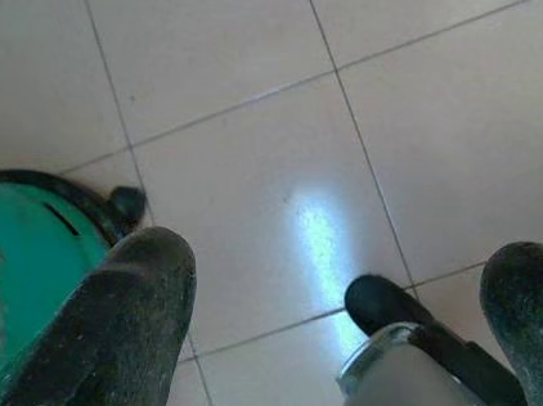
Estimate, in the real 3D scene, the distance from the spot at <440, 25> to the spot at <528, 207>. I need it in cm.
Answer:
25.5
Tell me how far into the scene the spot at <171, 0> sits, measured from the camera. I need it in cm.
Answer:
72.6
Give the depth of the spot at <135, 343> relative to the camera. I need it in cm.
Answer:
7.1
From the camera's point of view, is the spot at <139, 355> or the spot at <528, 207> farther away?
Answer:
spot at <528, 207>
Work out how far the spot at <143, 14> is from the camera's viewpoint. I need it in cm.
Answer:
73.4
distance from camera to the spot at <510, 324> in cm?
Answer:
8.8
